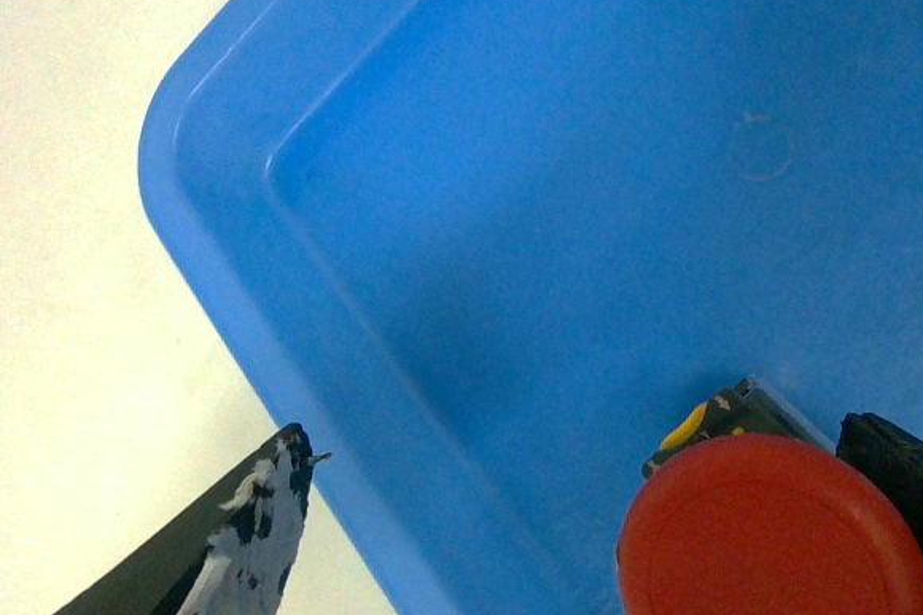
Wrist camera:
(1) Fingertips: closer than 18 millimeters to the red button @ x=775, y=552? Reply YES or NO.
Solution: NO
